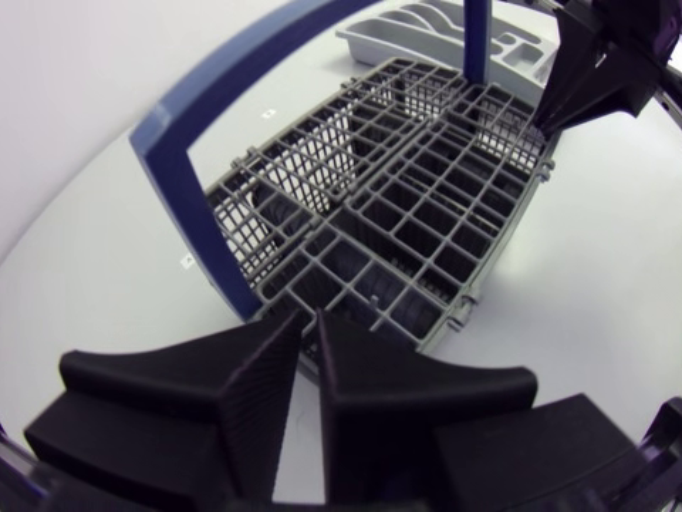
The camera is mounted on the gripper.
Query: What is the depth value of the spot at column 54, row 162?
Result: 38.5 centimeters
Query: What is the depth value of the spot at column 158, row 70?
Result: 45.7 centimeters
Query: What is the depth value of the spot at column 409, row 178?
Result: 17.2 centimeters
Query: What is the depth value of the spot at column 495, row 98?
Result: 19.0 centimeters
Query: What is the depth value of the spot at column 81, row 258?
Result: 32.3 centimeters
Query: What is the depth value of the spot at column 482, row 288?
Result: 24.8 centimeters
